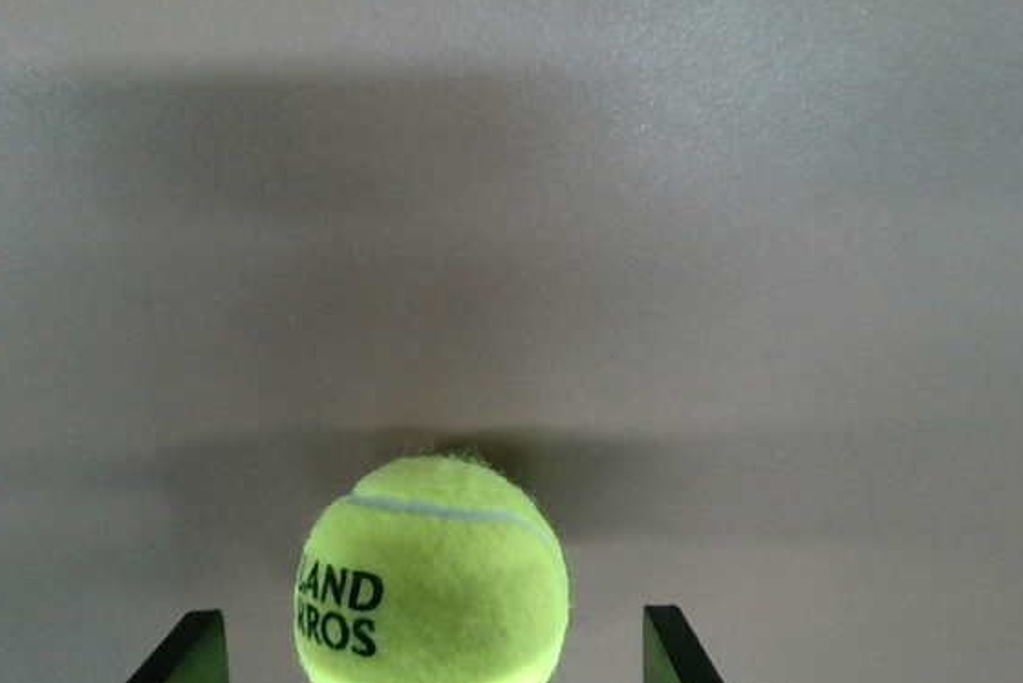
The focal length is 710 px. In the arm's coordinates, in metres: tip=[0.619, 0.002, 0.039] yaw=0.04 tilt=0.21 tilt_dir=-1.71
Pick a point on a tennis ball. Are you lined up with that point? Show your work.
Tennis ball: pixel (430, 586)
Going straight down, the gripper lands at: (435, 619)
Gap right in the picture: about 0.000 m
Gap up in the picture: about 0.015 m
Picture right, in the arm's axes = (cos(yaw), sin(yaw)) = (cos(0.04), sin(0.04)) = (0.999, 0.040)
Picture up, in the arm's axes = (-sin(yaw), cos(yaw)) = (-0.040, 0.999)
Move = gap right * picture right + gap up * picture up = 0.000 * (0.999, 0.040) + 0.015 * (-0.040, 0.999) = (-0.001, 0.015) m
Target = tip + move = (0.619, 0.002) + (-0.001, 0.015) = (0.618, 0.017) m
Length of the move = sqrt((-0.001)^2 + 0.015^2) = 0.015 m
Lined up (within 0.02 m)? 0.015 < 0.02, so yes
